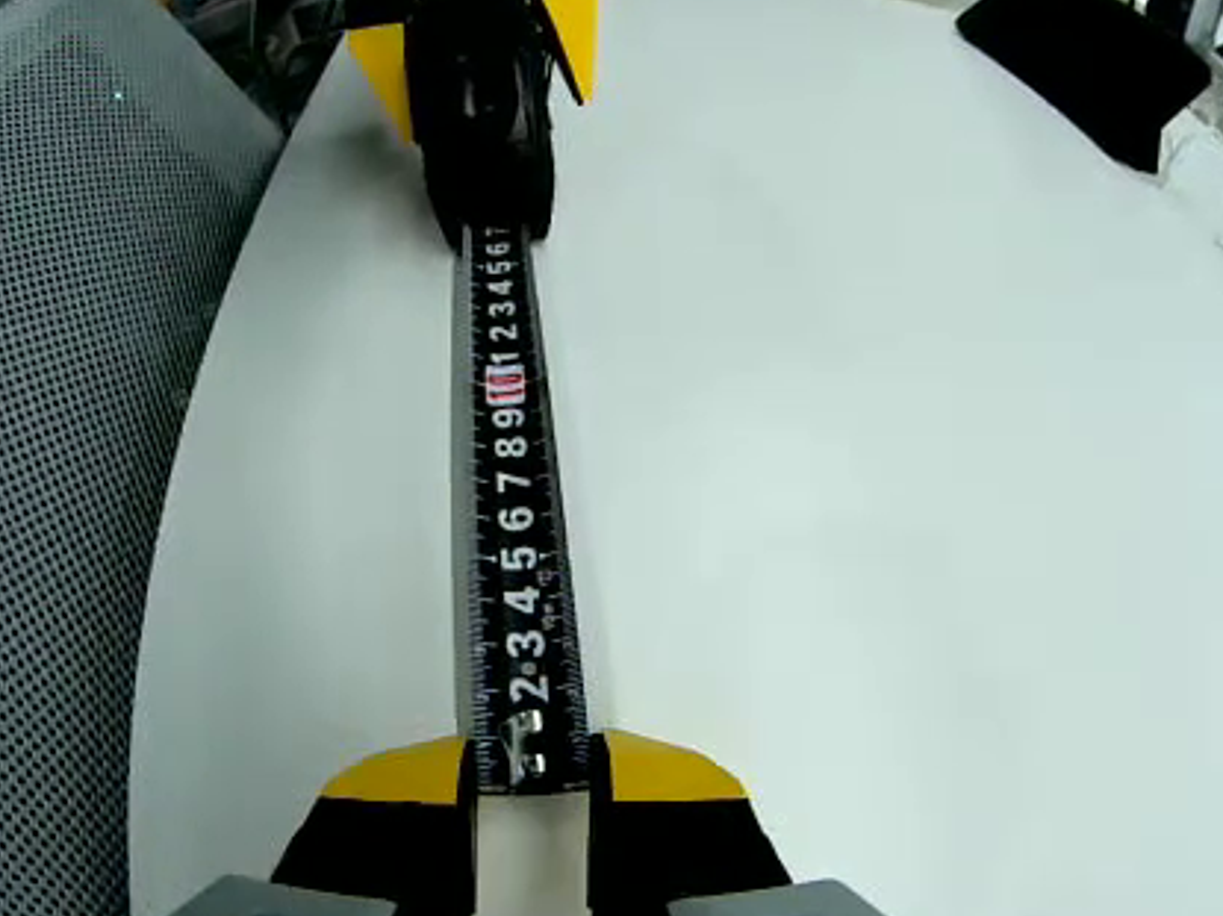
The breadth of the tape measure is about 2 cm.
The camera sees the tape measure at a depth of 12 cm.
